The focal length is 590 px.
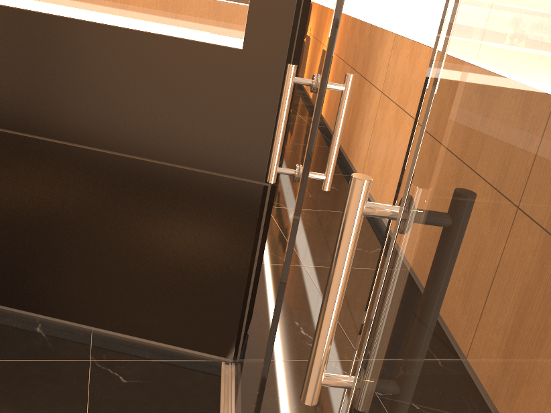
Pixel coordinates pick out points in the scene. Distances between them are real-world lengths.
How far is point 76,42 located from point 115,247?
894mm

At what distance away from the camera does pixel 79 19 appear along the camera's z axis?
7.62 feet

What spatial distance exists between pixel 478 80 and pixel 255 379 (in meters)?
1.52

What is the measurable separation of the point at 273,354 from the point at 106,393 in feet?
2.79

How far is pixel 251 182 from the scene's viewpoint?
2.47 meters

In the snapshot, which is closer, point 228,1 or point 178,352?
point 228,1

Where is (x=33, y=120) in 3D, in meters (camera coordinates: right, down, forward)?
(-1.03, -0.37, 2.49)

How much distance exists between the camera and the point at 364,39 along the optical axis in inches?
246

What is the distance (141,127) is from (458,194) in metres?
2.08

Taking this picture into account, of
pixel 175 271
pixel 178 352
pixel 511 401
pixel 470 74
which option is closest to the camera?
pixel 511 401

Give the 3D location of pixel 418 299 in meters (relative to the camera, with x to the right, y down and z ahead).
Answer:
(0.13, 0.09, 0.56)

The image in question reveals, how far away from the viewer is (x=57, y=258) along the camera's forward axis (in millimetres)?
2701

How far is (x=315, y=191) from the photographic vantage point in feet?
17.7

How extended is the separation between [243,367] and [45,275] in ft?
3.63

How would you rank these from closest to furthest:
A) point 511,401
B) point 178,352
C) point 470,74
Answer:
point 511,401, point 470,74, point 178,352

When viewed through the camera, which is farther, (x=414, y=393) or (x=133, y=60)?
(x=133, y=60)

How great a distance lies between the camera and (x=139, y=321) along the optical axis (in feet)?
9.06

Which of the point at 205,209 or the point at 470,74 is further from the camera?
the point at 205,209

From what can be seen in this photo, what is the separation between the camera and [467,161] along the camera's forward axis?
50 centimetres

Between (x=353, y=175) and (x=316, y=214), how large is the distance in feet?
13.7

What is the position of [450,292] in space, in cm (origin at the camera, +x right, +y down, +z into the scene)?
(14, 7, 50)

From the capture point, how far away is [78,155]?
2517 mm

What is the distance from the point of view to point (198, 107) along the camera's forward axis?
238 centimetres
